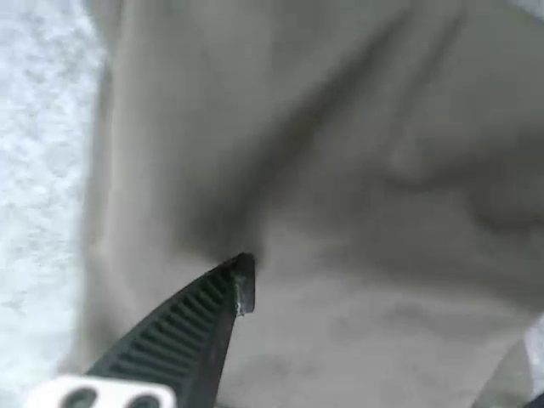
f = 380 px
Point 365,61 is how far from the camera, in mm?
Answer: 120 mm.
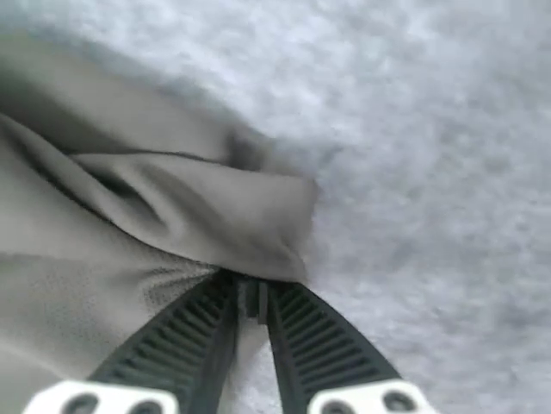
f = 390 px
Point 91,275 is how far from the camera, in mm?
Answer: 134 mm.
